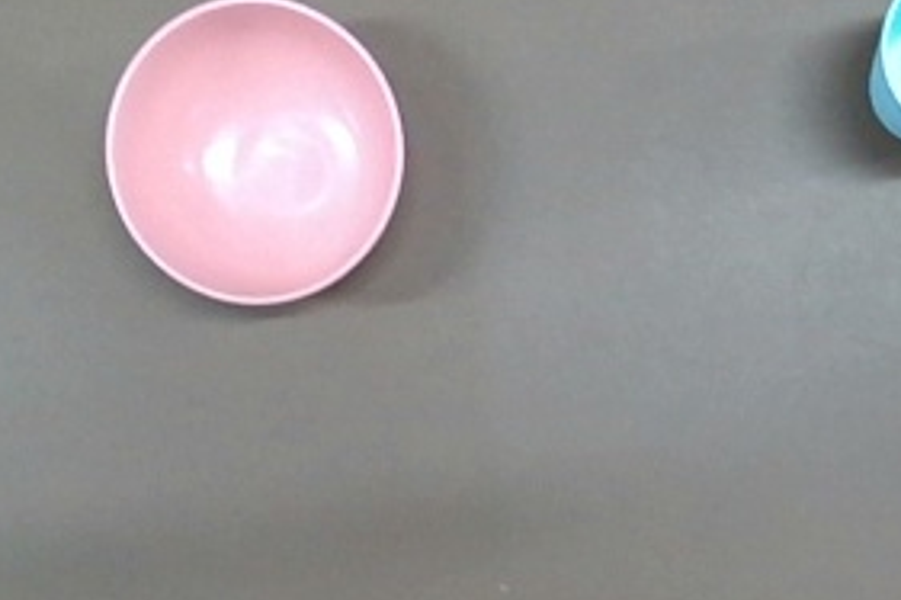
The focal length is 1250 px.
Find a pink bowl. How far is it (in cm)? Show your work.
Pixel: (251, 120)
Edges: (107, 150), (402, 150)
Size in pixels = 402 - 107 = 295 px
True size: about 13.2 cm
Distance = focal length * true size / size in pixels = 1250 * 13.2 / 295 = 55.9 cm
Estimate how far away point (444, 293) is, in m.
0.605
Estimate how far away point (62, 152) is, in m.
0.606
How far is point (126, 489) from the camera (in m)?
0.622
